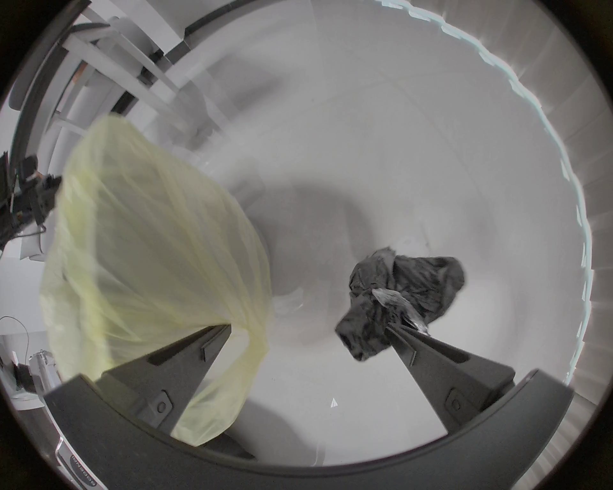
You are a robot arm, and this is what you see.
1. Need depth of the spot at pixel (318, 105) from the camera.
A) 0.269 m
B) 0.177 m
A
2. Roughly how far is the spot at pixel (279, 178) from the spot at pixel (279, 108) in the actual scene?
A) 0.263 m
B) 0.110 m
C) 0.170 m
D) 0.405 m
C
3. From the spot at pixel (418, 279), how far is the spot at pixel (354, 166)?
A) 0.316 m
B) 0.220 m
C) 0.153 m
B
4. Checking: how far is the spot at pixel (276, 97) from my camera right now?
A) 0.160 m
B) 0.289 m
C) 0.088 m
B
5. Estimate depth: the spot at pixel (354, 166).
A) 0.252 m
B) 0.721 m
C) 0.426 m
A
